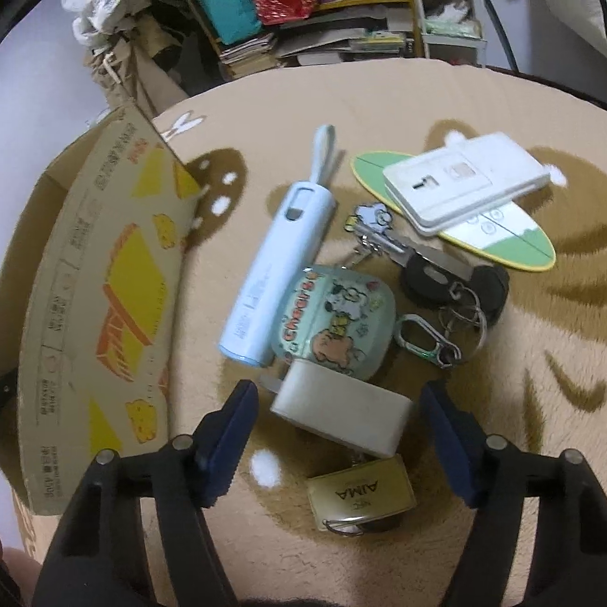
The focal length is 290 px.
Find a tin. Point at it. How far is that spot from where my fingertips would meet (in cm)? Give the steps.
Where the fingertips would meet: at (341, 389), depth ≈ 12.9 cm
Tin: at (335, 321), depth ≈ 12.7 cm
Ahead = object depth - fingertip depth = 12.7 - 12.9 = -0.2 cm
Right of the fingertips ≈ -0.3 cm
Down from the fingertips ≈ -3.1 cm
Total distance = √(ahead² + right² + down²) = √((-0.2)² + (-0.3)² + (-3.1)²) = 3.1 cm
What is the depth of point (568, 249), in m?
0.130
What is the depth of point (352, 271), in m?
0.136
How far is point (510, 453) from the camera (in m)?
0.065
